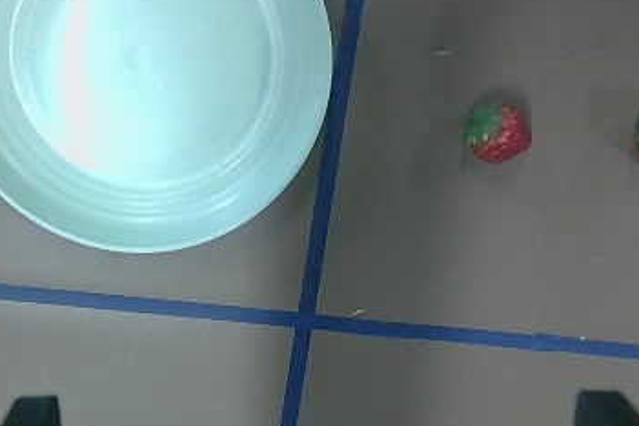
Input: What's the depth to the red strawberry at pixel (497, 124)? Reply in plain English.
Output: From the lens, the red strawberry at pixel (497, 124) is about 43.7 cm away.
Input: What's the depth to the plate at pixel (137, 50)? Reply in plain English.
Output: From the lens, the plate at pixel (137, 50) is about 44.1 cm away.
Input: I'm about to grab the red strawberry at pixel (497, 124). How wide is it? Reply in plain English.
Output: A grasp on the red strawberry at pixel (497, 124) requires a jaw opening of about 3.1 cm.
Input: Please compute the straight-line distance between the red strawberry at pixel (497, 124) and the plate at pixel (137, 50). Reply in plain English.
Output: The distance from the red strawberry at pixel (497, 124) to the plate at pixel (137, 50) is 18.9 cm.
